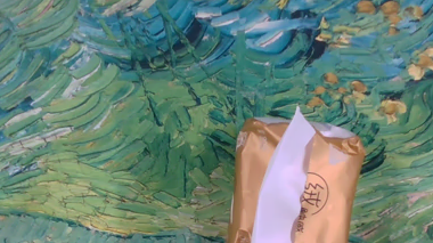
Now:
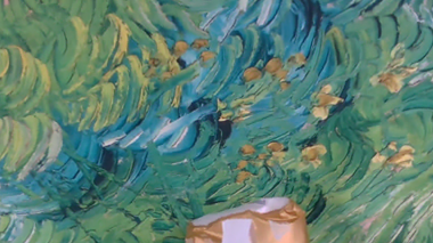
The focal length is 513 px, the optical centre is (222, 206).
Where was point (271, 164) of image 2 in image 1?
[347, 102]
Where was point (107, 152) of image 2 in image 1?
[197, 24]
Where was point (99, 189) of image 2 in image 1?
[174, 56]
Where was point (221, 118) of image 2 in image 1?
[319, 37]
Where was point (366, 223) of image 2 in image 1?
[414, 196]
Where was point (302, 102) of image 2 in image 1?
[402, 54]
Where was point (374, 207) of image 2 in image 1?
[428, 184]
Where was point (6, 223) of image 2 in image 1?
[74, 50]
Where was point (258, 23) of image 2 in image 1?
out of view
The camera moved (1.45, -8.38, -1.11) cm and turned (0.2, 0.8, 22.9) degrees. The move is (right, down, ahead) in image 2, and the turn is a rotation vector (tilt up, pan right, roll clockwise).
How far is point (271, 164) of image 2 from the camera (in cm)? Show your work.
Match in image 1: (347, 102)
Lens distortion: small
Corrected for the turn = (347, 102) rotated by (-0.2, -0.8, -22.9) degrees = (290, 65)
Shift in y = 65 - 164 = -99 px
Pixels from centre = 65 - 206 = -141 px
Depth = (focal length * move down - pixels from centre * move ahead) / shift = (513 * (-8.38) - (-141) * (-1.11)) / (-99) = (-4298.94 - 156.51) / (-99) = -4455.45 / (-99) = 45.0 cm
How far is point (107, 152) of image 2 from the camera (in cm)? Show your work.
Match in image 1: (197, 24)
Lens distortion: small
Corrected for the turn = (197, 24) rotated by (-0.2, -0.8, -22.9) degrees = (121, 51)
Shift in y = 51 - 152 = -101 px
Pixels from centre = 51 - 206 = -155 px
Depth = (focal length * move down - pixels from centre * move ahead) / shift = (513 * (-8.38) - (-155) * (-1.11)) / (-101) = (-4298.94 - 172.05) / (-101) = -4470.99 / (-101) = 44.3 cm
